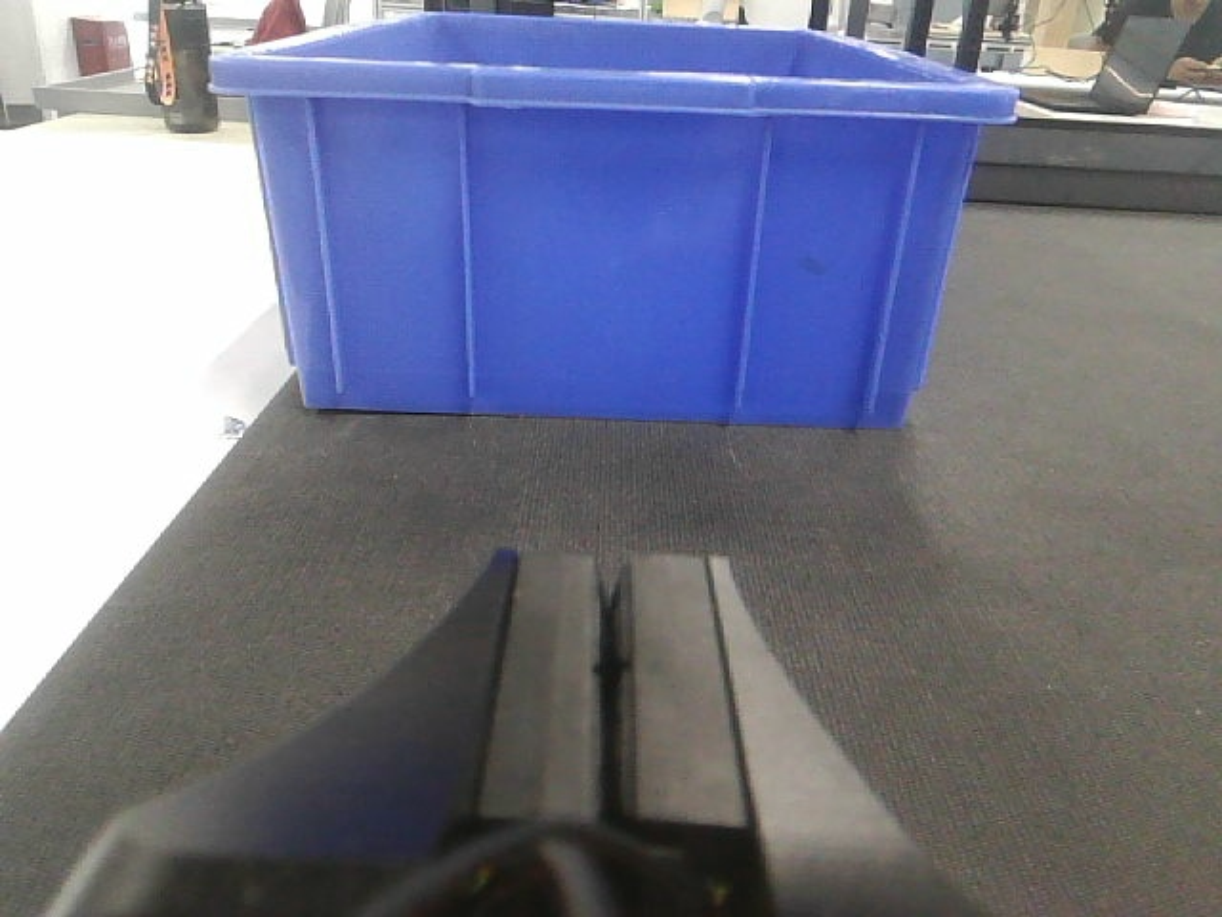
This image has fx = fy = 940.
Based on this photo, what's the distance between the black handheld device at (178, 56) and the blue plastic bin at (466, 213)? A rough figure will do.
0.98m
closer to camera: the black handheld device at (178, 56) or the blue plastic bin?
the blue plastic bin
